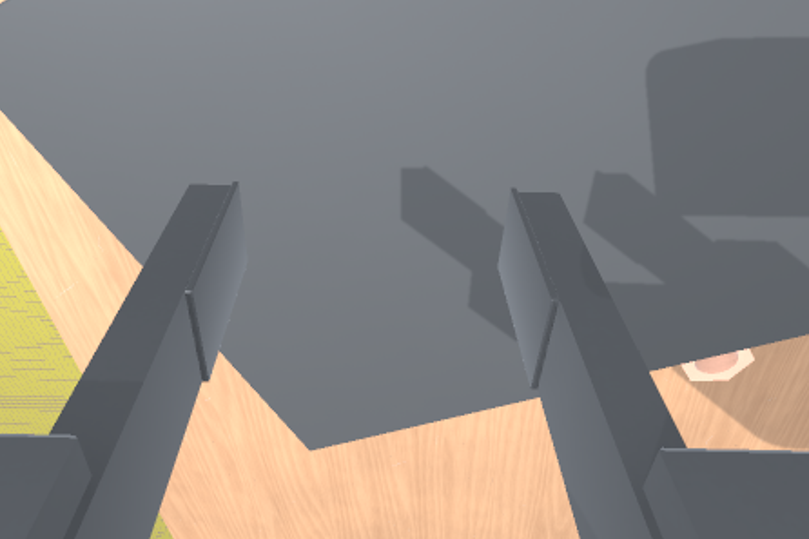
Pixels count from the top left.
| gripper move toward the box at column 528, row 40 | Right 40 mm, up 17 mm, forward 62 mm. |
| forward end effector travel left to pixel column 291, row 276 | 70 mm. |
| pixel column 779, row 166 L-R distance from jaws | Right 118 mm. |
| pixel column 414, row 55 sideways distance from gripper | Right 10 mm. |
